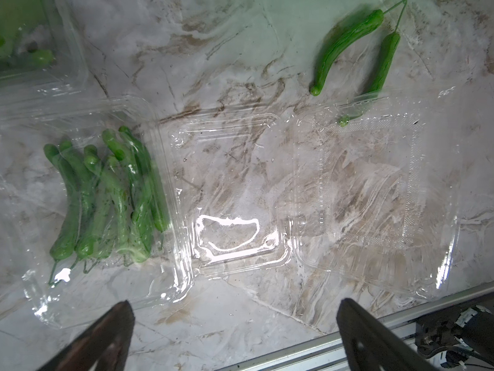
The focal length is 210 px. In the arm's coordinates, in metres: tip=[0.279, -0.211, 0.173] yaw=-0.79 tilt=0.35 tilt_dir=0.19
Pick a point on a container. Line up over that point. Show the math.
Container: pixel (22, 183)
Going straight down, the gripper lands at: (210, 210)
Gap right in the image ≈ -0.187 m
Gap up in the image ≈ 0.037 m
Image right, in the arm's axes = (cos(yaw), sin(yaw)) = (cos(-0.79), sin(-0.79)) = (0.704, -0.710)
Image up, in the arm's axes = (-sin(yaw), cos(yaw)) = (0.710, 0.704)
Move = gap right · image right + gap up · image up = -0.187 · (0.704, -0.710) + 0.037 · (0.710, 0.704) = (-0.105, 0.159) m
New position = tip + move = (0.279, -0.211) + (-0.105, 0.159) = (0.174, -0.052) m
Length of the move = √((-0.105)² + 0.159²) = 0.191 m
Lined up before moving (within 0.02 m)? 0.191 ≥ 0.02, so no
